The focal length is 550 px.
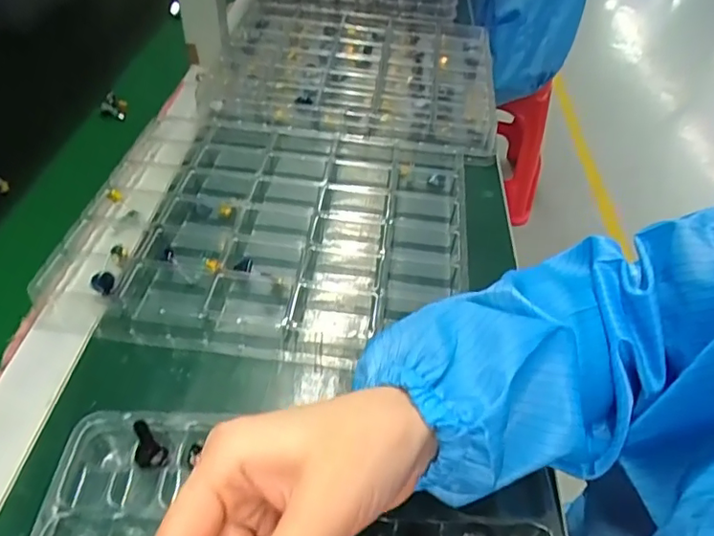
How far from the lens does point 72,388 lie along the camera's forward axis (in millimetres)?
339

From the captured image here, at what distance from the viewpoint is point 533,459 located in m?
0.259

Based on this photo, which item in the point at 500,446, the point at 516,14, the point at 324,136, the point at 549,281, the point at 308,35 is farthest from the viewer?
the point at 516,14

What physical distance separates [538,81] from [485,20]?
0.211 meters

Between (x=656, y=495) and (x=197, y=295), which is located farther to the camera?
(x=197, y=295)

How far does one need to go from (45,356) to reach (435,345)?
0.256 m

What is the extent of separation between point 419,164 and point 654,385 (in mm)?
300

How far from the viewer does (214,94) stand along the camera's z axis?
548mm

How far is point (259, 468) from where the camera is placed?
0.200 m

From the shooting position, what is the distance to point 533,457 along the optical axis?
0.850ft

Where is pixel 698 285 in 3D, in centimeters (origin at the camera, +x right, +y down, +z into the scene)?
(17.6, 0.9, 28.4)

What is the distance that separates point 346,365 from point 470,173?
259mm

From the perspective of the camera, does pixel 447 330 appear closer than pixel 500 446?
No

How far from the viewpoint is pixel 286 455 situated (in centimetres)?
20.2

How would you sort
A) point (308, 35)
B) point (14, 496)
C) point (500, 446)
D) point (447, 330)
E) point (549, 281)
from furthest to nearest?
point (308, 35), point (549, 281), point (14, 496), point (447, 330), point (500, 446)

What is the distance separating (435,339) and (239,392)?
0.487ft

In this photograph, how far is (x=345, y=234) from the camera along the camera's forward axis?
17.71 inches

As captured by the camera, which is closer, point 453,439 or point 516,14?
point 453,439

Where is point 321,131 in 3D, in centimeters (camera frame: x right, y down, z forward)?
(-3.5, -13.4, 54.0)

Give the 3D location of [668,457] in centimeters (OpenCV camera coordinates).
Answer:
(16.6, 10.1, 29.3)

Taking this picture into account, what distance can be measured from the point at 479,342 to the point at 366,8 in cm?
61.4

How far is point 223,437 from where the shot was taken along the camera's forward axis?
8.10 inches

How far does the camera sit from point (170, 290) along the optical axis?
0.397 m
